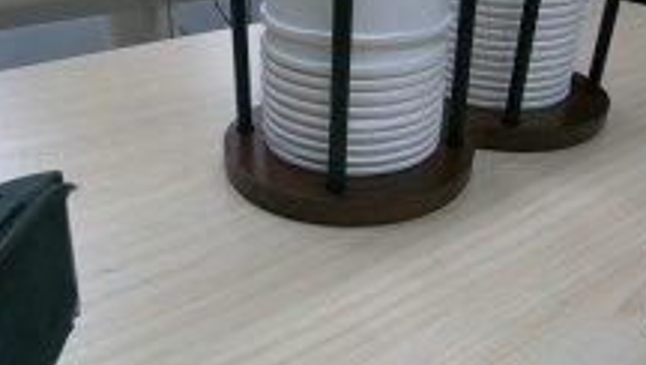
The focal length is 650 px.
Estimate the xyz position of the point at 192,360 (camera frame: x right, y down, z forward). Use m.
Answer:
(-0.036, 0.050, 0.183)

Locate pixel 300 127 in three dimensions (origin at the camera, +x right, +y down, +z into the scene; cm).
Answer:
(-0.9, -2.1, 24.7)

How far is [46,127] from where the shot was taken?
314mm

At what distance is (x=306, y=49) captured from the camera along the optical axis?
23.3 centimetres

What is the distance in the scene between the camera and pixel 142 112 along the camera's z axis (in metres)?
0.33

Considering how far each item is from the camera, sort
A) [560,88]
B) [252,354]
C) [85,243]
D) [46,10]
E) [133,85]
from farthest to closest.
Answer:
[46,10] > [133,85] > [560,88] > [85,243] > [252,354]

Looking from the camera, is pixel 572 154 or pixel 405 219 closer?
pixel 405 219

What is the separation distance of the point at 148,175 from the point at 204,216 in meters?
0.04

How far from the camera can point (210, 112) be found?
331 mm

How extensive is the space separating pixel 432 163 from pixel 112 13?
142.9 cm

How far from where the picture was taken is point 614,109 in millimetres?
343

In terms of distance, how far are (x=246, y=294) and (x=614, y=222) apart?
0.14 meters

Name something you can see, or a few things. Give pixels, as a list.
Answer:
- glossy black wire holder [348,183]

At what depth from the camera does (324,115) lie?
0.786ft

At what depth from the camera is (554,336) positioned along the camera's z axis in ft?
0.64

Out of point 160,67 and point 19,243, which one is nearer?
point 19,243

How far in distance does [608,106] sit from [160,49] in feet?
0.89

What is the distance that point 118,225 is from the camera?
0.788ft
